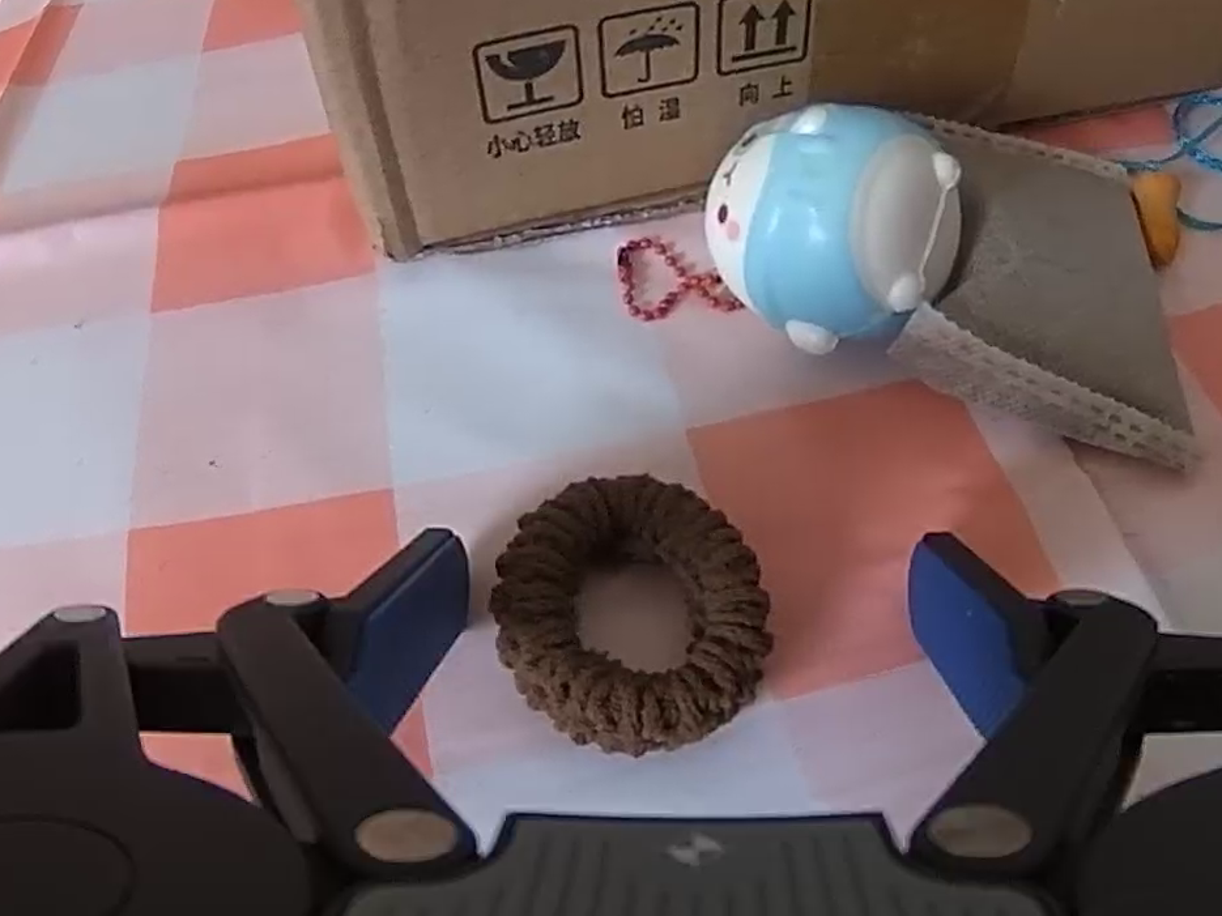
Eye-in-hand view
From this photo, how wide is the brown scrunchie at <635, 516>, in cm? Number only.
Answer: 4.1
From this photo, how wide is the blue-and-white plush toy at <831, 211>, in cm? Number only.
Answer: 4.5
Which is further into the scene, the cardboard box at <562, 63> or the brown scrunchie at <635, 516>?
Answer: cardboard box
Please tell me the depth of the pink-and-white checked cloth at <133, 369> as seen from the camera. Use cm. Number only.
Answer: 18.3
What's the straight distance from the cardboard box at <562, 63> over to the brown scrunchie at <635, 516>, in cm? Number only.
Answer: 8.5
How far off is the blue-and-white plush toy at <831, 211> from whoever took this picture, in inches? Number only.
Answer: 6.5
